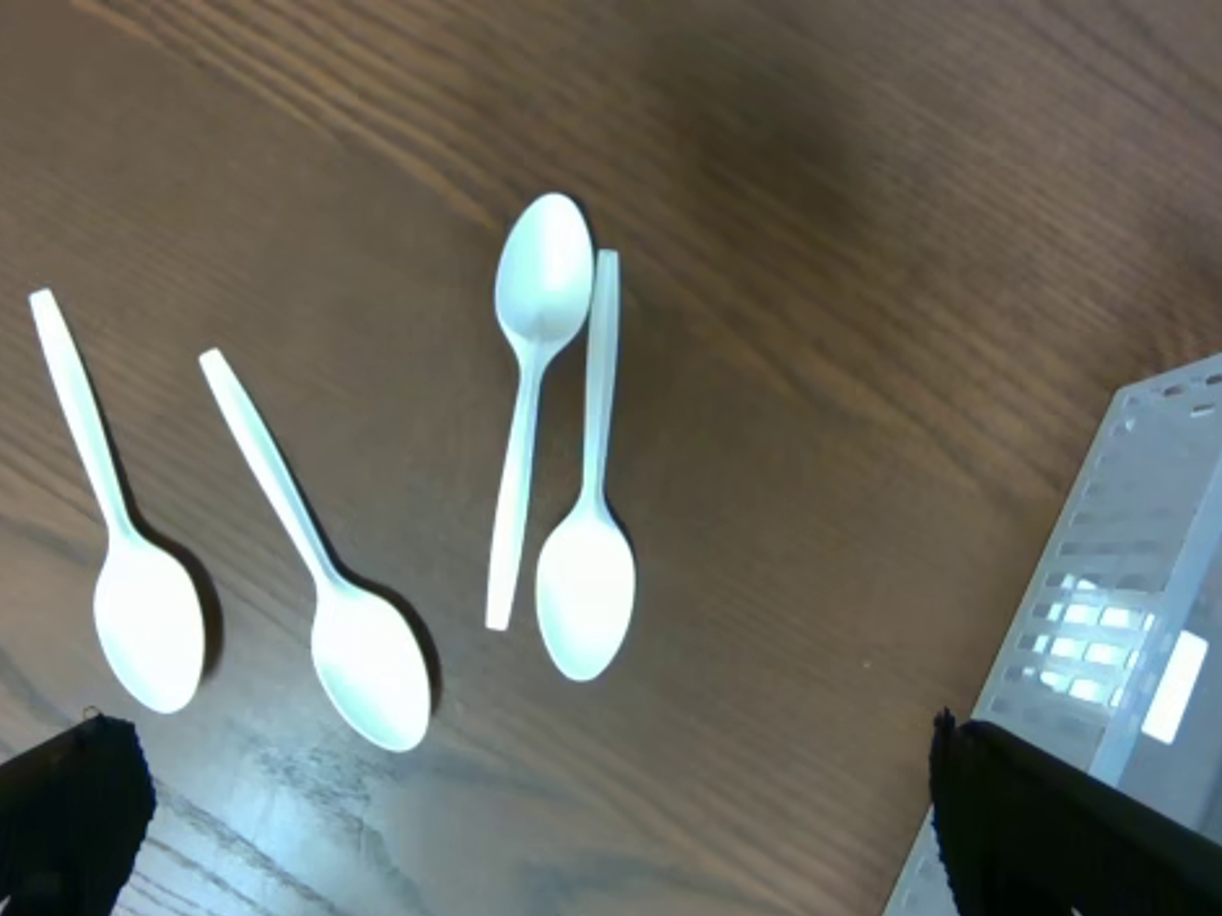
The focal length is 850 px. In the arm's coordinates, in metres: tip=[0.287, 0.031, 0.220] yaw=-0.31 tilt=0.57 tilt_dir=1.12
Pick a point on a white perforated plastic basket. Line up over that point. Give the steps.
White perforated plastic basket: at (1207, 476)
Spot straight below the gripper: (472, 619)
Error right in the image ≈ 0.234 m
Error up in the image ≈ 0.052 m
Image right, in the arm's axes = (cos(yaw), sin(yaw)) = (cos(-0.31), sin(-0.31)) = (0.952, -0.305)
Image up, in the arm's axes = (-sin(yaw), cos(yaw)) = (0.305, 0.952)
Move = error right × image right + error up × image up = 0.234 × (0.952, -0.305) + 0.052 × (0.305, 0.952) = (0.239, -0.022) m
Goal = tip + move = (0.287, 0.031) + (0.239, -0.022) = (0.526, 0.009) m
Distance to move = √(0.239² + (-0.022)²) = 0.240 m
Lined up before moving (within 0.02 m)? 0.240 ≥ 0.02, so no
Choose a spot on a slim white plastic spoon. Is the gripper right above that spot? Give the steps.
Slim white plastic spoon: at (543, 276)
Spot straight below the gripper: (472, 619)
Error right in the image ≈ 0.025 m
Error up in the image ≈ 0.132 m
Image right, in the arm's axes = (cos(yaw), sin(yaw)) = (cos(-0.31), sin(-0.31)) = (0.952, -0.305)
Image up, in the arm's axes = (-sin(yaw), cos(yaw)) = (0.305, 0.952)
Move = error right × image right + error up × image up = 0.025 × (0.952, -0.305) + 0.132 × (0.305, 0.952) = (0.064, 0.118) m
Goal = tip + move = (0.287, 0.031) + (0.064, 0.118) = (0.351, 0.149) m
Distance to move = √(0.064² + 0.118²) = 0.134 m
Lined up (within 0.02 m)? 0.134 ≥ 0.02, so no
